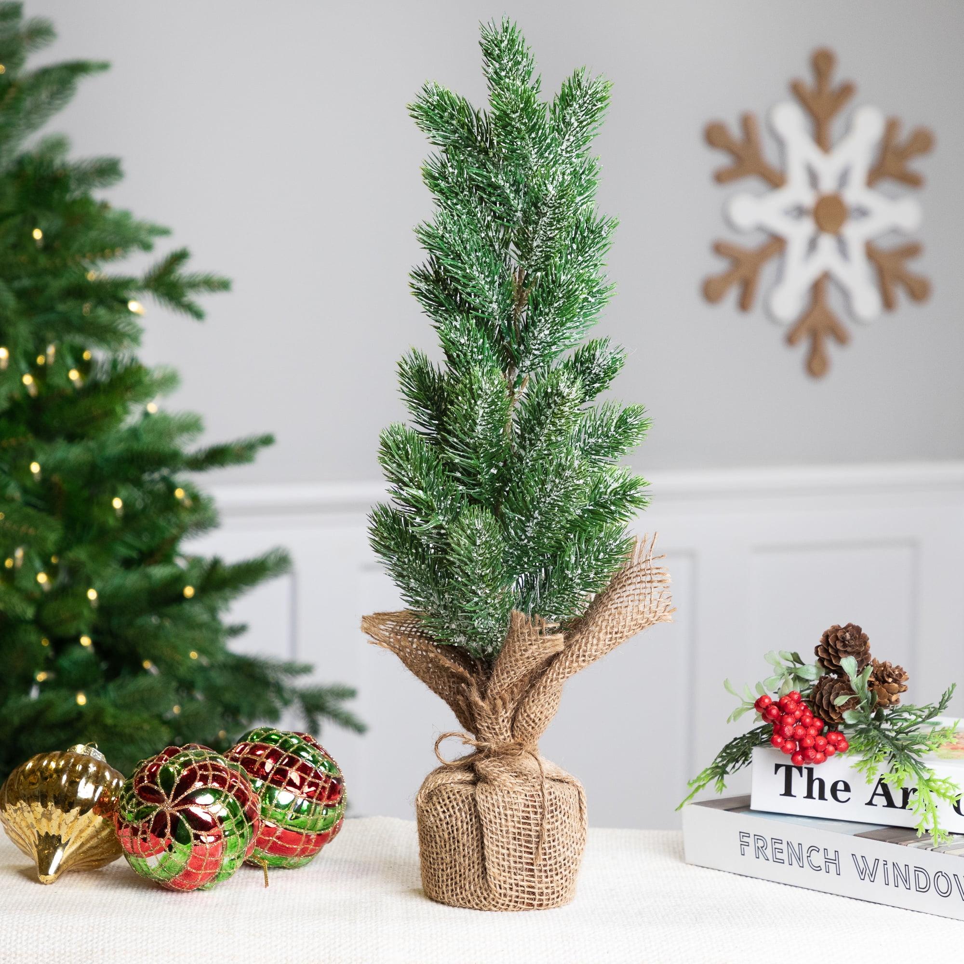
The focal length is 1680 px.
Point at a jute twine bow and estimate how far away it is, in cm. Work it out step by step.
Location: (499, 752)
Edge pixels: (449, 730), (547, 807)
Size in the image = sqrt((547 - 449)^2 + (807 - 730)^2) = 125 px
Actual size: about 6.9 cm
Depth = focal length * actual size / size in the image = 1680 * 6.9 / 125 = 92.7 cm
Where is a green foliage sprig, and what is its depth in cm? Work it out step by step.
Location: (900, 747)
Edge pixels: (844, 658), (946, 837)
Size in the image = sqrt((946 - 844)^2 + (837 - 658)^2) = 206 px
Actual size: about 11.8 cm
Depth = focal length * actual size / size in the image = 1680 * 11.8 / 206 = 96.2 cm
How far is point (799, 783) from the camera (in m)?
0.982
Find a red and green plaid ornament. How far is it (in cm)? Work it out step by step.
Location: (187, 818)
Edge pixels: (160, 884), (212, 751)
Size in the image = sqrt((212 - 160)^2 + (884 - 751)^2) = 143 px
Actual size: about 7.7 cm
Depth = focal length * actual size / size in the image = 1680 * 7.7 / 143 = 90.5 cm
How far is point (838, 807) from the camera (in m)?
0.969
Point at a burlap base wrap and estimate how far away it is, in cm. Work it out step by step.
Location: (503, 724)
Edge pixels: (462, 906), (639, 542)
Size in the image = sqrt((639 - 462)^2 + (906 - 542)^2) = 405 px
Actual size: about 22.3 cm
Depth = focal length * actual size / size in the image = 1680 * 22.3 / 405 = 92.5 cm
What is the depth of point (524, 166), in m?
0.916
